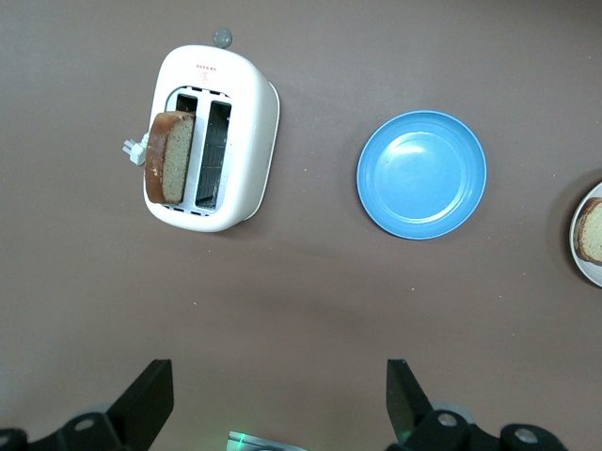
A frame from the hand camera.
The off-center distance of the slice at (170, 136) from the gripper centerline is 0.130 metres left.
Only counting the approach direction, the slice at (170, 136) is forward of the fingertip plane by 0.229 metres.
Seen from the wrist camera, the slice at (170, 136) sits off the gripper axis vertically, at 0.140 metres up.
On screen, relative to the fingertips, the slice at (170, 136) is higher.
